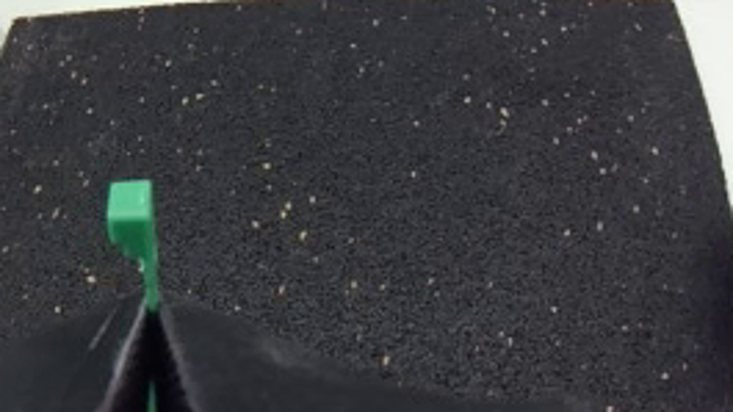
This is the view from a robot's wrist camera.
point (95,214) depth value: 41.3 centimeters
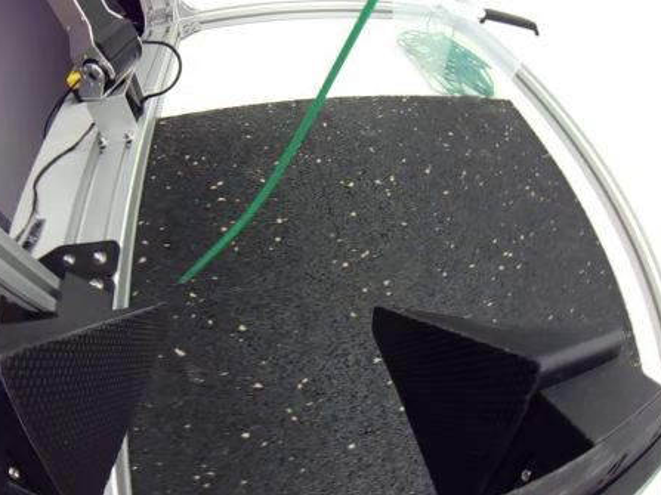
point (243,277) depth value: 30.5 centimeters
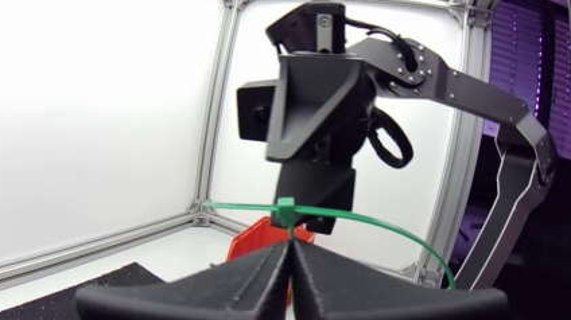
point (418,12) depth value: 70.1 centimeters
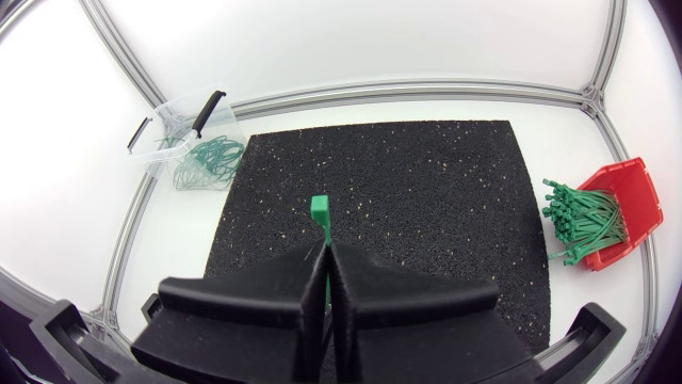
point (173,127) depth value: 57.3 centimeters
